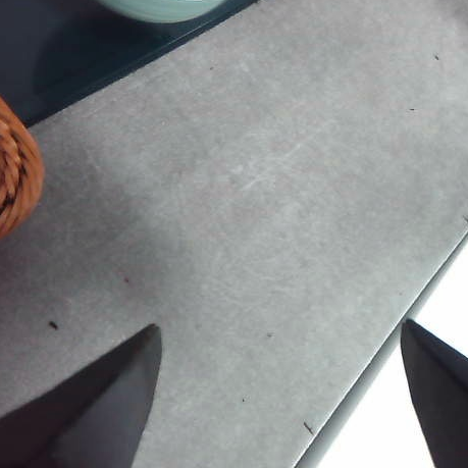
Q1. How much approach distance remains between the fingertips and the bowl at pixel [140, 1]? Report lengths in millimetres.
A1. 164

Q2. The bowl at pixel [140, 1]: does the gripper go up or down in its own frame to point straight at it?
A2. up

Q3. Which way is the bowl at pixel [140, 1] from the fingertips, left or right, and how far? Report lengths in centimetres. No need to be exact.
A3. left: 8

